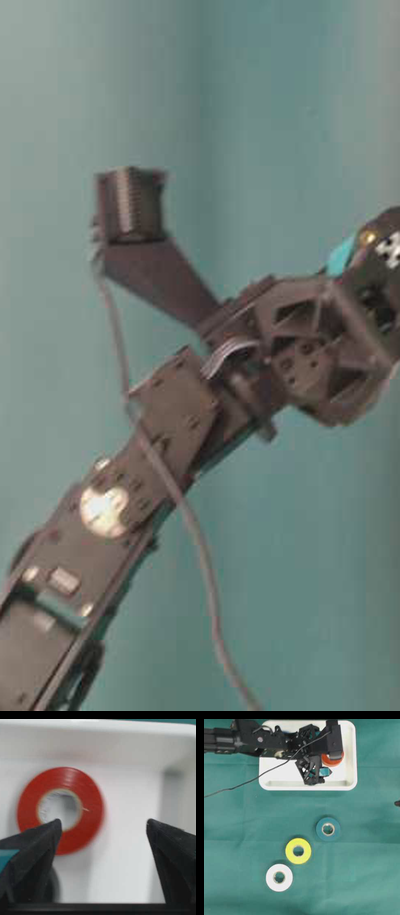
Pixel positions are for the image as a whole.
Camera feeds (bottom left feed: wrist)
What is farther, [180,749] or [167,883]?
[180,749]

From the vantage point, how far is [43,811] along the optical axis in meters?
0.217

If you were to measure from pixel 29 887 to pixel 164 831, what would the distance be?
0.240ft

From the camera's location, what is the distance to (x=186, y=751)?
202 mm

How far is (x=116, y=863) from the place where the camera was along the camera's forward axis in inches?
8.79

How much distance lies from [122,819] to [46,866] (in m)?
0.104

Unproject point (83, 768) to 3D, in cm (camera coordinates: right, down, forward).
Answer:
(-1.3, -4.3, 23.5)

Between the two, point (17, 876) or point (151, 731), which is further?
point (151, 731)

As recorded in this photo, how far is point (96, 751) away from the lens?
0.219 metres

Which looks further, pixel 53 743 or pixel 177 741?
pixel 53 743

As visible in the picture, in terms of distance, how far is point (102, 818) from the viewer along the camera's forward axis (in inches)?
8.14

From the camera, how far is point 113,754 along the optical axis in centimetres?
22.0

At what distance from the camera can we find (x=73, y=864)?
0.227 meters

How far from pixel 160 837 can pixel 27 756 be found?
154mm

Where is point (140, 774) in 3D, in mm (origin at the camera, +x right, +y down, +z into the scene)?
(38, -37, 229)

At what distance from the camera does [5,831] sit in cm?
23.5

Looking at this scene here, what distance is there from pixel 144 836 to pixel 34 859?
0.415ft
